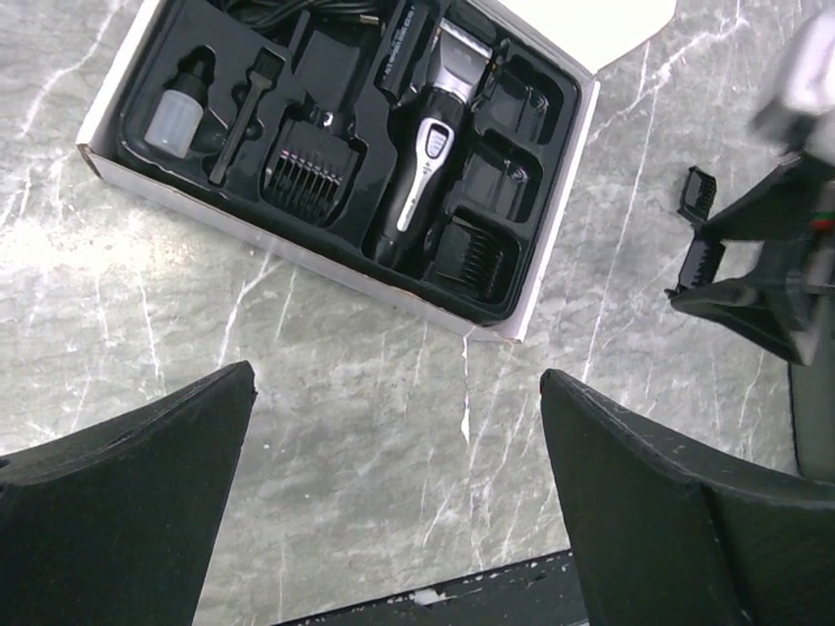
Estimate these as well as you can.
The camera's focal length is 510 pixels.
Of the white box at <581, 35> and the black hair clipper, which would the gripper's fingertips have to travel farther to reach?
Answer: the white box
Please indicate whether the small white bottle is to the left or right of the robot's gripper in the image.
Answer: left
